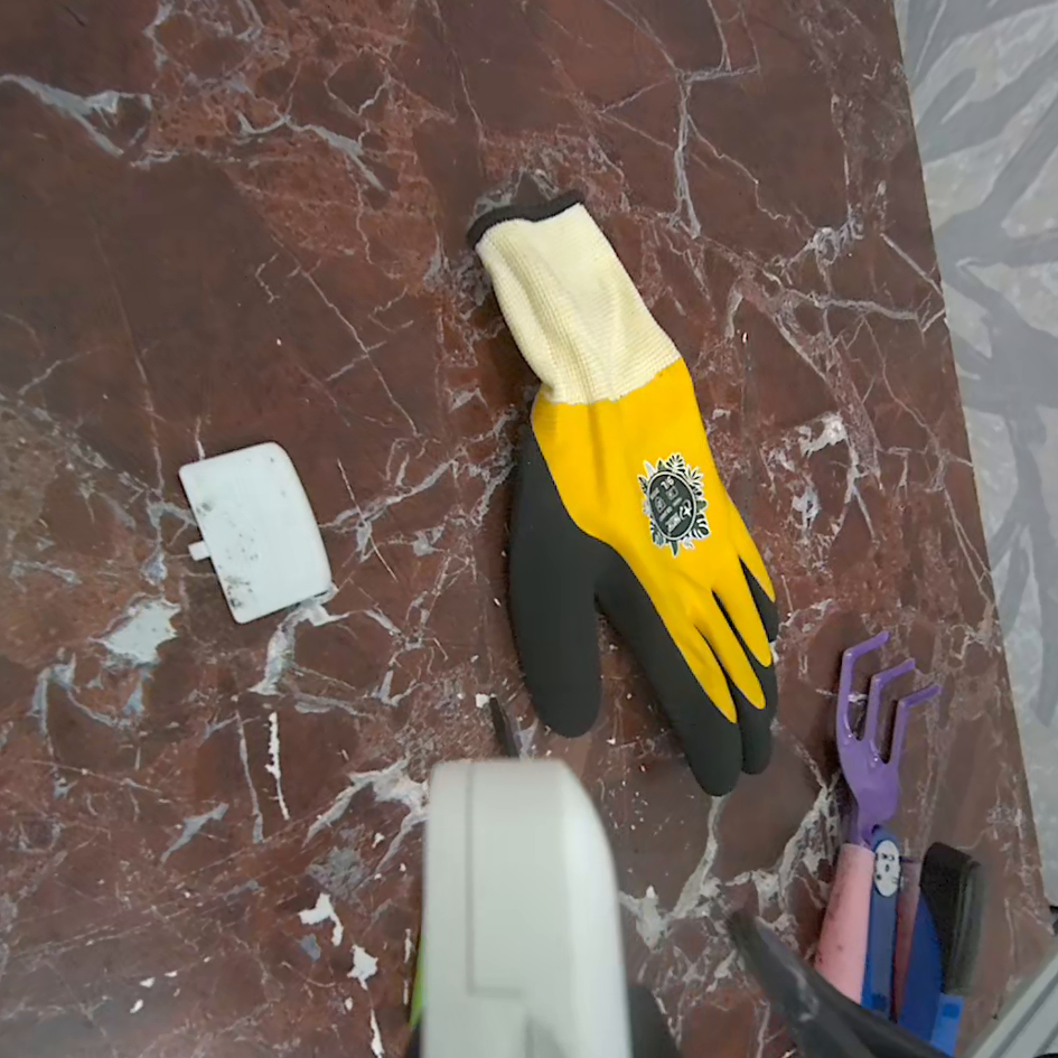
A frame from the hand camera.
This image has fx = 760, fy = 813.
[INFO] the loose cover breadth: 0.04 m
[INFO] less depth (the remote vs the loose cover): The remote
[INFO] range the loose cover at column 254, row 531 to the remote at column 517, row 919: 0.20 m
